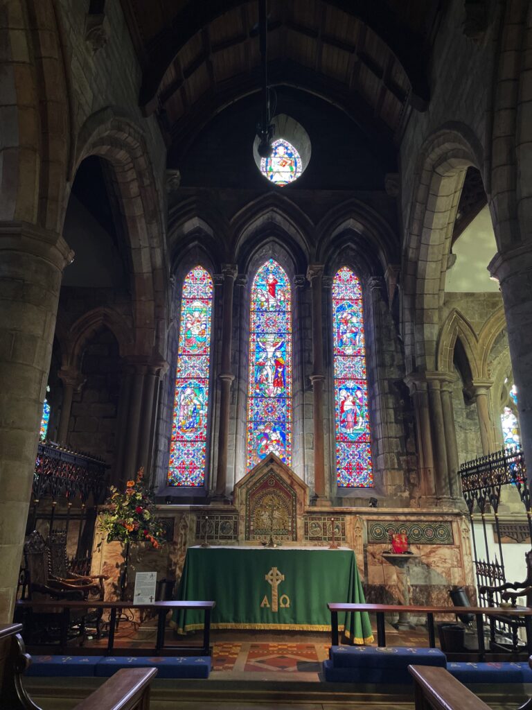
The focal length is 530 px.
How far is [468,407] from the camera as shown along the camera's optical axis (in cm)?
940

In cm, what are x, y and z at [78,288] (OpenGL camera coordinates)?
(-336, 119, -948)

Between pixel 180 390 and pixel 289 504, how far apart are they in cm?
337

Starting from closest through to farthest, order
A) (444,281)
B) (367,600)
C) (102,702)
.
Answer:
(102,702), (367,600), (444,281)

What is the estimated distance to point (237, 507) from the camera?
7.16 meters

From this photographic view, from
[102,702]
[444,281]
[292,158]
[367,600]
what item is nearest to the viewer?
[102,702]

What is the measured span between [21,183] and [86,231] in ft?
14.0

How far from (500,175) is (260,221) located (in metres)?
5.38

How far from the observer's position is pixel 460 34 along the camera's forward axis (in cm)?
659

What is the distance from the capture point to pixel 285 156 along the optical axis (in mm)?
10898

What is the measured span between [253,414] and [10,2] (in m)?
6.62

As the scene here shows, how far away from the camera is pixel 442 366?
8773mm

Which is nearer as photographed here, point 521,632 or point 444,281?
point 521,632

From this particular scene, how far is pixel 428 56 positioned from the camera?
26.1 feet

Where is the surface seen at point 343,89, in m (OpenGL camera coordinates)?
(1.53, 5.25, -10.48)

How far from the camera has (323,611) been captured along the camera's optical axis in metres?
5.74

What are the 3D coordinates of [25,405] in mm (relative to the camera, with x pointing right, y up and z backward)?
(-2101, -444, -4617)

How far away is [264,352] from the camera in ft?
32.2

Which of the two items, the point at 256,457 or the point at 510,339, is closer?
the point at 510,339

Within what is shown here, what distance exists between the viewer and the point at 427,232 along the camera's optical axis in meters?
8.58

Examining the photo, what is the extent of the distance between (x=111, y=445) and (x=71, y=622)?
4013 millimetres

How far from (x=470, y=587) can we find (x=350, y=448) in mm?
2978

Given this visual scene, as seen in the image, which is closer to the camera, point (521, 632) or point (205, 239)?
point (521, 632)
